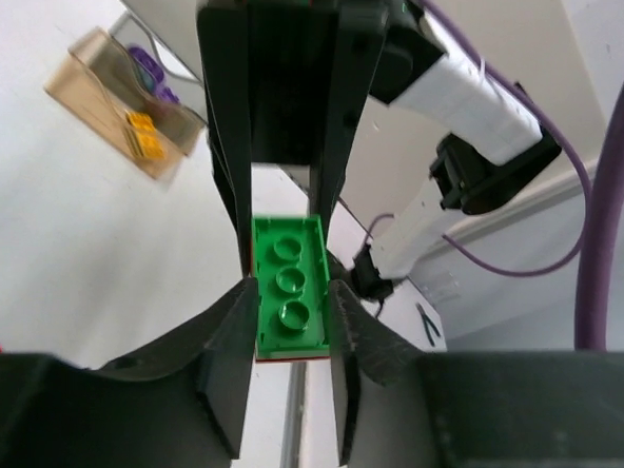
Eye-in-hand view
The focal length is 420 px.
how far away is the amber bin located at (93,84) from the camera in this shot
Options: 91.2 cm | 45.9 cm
45.9 cm
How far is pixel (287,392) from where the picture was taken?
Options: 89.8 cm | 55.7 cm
55.7 cm
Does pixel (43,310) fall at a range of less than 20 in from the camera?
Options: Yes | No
Yes
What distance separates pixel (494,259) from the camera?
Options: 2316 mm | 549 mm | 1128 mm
1128 mm
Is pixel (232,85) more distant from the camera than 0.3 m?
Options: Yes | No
No
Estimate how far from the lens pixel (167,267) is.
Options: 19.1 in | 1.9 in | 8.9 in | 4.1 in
19.1 in
